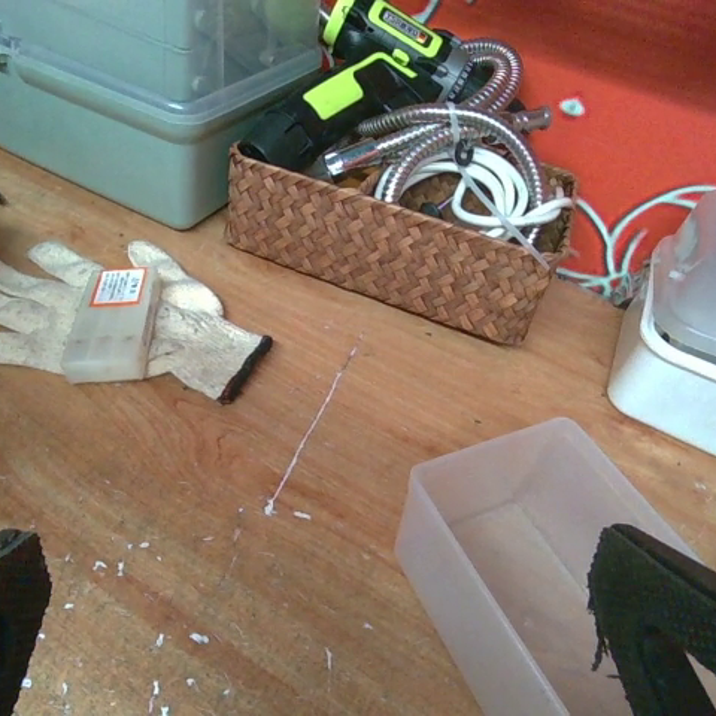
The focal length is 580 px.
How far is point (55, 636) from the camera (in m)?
0.264
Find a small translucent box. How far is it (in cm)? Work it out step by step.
Position in the image: (114, 327)
Opposite edges: (75, 318), (152, 334)
Size in the image = √((152 − 75)² + (334 − 318)²) = 79 px
True size ≈ 5.4 cm
Depth = focal length × true size ÷ size in the image = 580 × 5.4 ÷ 79 = 39.6 cm
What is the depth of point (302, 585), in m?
0.299
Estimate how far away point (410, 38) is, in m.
0.473
